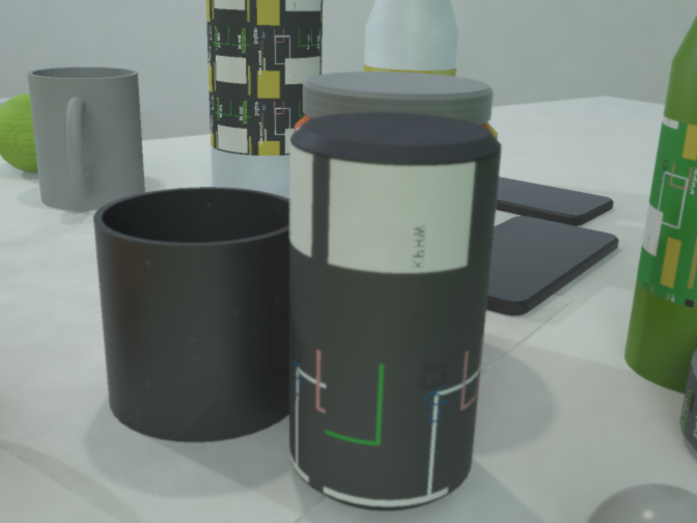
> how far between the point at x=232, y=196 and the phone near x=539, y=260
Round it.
22 cm
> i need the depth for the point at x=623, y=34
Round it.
244 cm
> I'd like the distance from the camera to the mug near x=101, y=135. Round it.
56 cm
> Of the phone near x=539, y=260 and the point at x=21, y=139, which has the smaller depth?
the phone near x=539, y=260
